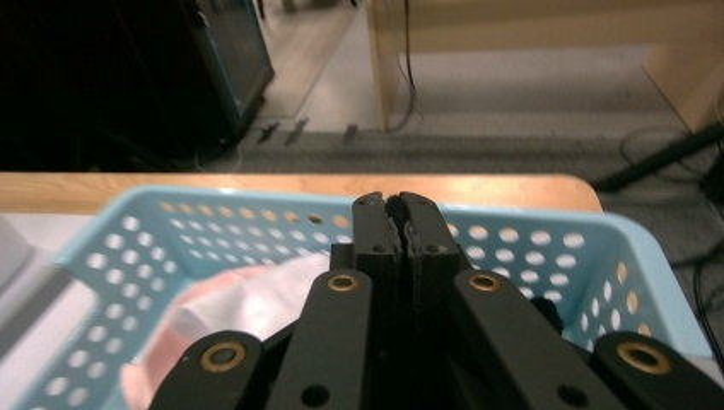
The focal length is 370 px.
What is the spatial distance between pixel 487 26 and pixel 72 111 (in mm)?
1445

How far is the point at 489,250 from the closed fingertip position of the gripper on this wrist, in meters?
0.11

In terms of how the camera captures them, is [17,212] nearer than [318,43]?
Yes

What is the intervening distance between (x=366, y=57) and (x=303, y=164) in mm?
1016

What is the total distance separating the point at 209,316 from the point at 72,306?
167 millimetres

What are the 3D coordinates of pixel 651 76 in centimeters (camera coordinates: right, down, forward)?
(130.9, -58.0, 165.8)

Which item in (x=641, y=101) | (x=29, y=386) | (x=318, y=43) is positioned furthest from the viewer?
(x=318, y=43)

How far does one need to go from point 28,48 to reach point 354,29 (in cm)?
188.1

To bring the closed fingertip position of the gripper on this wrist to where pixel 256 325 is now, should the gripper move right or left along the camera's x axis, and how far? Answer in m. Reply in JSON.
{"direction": "left", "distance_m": 0.064}

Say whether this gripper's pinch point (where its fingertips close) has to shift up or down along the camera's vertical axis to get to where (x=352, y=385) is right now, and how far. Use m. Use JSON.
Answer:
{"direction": "down", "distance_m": 0.018}

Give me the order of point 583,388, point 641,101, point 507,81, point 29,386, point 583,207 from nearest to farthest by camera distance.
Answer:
point 583,388 < point 29,386 < point 583,207 < point 641,101 < point 507,81

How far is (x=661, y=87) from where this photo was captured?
157.3 cm

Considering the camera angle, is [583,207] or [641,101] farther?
[641,101]

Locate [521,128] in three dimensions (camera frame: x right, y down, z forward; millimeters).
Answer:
(652, -307, 1501)

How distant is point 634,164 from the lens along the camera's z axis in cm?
111.4

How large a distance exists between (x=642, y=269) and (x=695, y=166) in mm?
1448

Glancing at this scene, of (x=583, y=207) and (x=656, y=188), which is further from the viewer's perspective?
(x=656, y=188)

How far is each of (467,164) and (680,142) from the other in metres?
0.61

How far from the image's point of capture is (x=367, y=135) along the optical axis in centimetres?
159.7

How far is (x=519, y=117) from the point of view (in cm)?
156.1

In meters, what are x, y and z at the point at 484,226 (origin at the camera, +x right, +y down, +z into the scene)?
(0.063, 0.011, 0.189)

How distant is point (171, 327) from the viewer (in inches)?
7.82

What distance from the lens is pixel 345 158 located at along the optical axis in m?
1.51

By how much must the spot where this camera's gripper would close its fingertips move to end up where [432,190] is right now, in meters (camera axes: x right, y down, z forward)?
(0.058, -0.020, 0.232)

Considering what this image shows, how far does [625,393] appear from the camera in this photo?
53 millimetres

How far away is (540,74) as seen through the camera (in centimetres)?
179.2

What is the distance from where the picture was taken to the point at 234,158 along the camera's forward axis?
5.272ft
